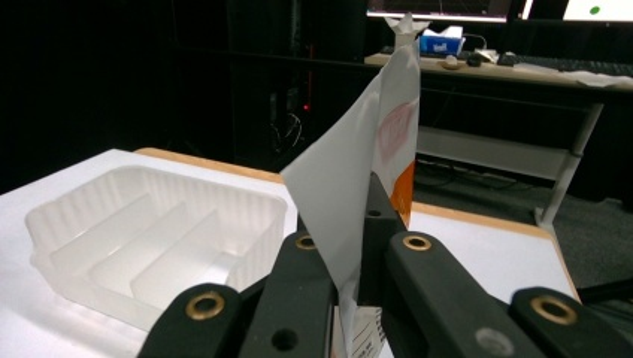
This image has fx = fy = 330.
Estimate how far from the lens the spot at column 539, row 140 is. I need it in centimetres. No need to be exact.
146 cm
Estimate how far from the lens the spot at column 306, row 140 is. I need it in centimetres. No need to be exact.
211 cm
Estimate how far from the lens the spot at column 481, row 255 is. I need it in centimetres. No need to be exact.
40 cm
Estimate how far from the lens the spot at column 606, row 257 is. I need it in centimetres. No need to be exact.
139 cm
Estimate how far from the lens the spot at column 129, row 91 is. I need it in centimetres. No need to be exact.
134 cm
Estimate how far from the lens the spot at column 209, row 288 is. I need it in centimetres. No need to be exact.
6 cm
